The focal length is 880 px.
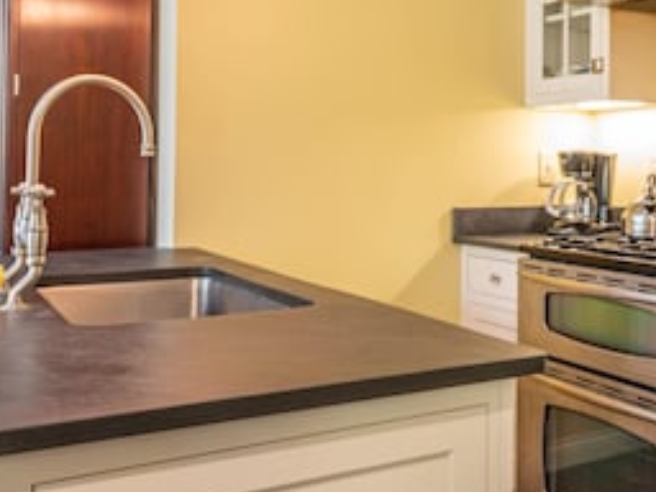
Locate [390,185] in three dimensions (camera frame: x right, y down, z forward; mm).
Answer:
(224, -211, 3046)

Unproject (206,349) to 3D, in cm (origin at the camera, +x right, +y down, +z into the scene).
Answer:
(-16, 14, 127)

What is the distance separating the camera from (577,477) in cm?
249

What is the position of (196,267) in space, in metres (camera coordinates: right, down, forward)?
(-0.31, 0.05, 2.27)

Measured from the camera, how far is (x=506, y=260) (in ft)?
9.48

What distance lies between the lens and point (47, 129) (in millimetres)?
2630

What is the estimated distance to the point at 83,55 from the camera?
2.73m

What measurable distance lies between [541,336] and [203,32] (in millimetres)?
1377

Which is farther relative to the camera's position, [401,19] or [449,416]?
[401,19]

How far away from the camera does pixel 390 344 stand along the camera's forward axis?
4.18 ft

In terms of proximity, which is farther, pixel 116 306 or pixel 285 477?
pixel 116 306

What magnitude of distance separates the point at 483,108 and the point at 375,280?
0.76 meters

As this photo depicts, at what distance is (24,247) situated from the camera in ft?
5.86

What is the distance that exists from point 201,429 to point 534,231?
8.11ft

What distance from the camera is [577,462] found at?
250cm

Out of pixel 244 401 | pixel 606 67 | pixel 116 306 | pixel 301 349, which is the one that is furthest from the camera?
pixel 606 67

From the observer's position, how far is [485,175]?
3225 mm

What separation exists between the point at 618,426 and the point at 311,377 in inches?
58.1

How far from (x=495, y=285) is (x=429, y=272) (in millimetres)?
271

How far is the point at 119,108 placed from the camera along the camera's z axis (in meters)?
2.72

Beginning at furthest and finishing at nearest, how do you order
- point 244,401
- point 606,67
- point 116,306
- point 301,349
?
point 606,67
point 116,306
point 301,349
point 244,401

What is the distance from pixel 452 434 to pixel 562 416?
1.50 m

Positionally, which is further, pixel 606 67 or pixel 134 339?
pixel 606 67
